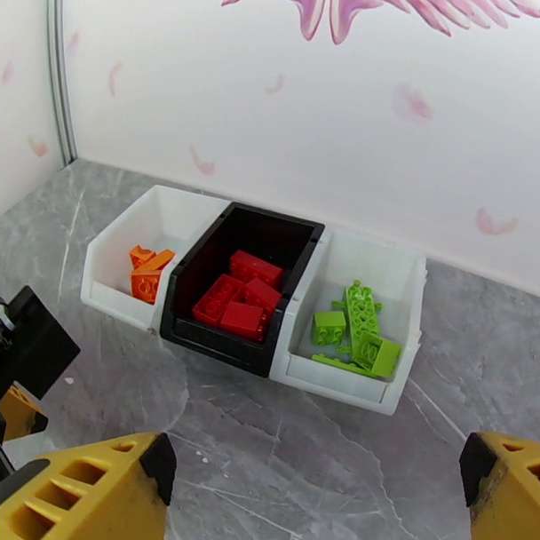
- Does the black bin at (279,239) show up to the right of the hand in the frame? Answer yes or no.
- No
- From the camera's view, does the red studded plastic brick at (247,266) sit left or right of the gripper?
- Left
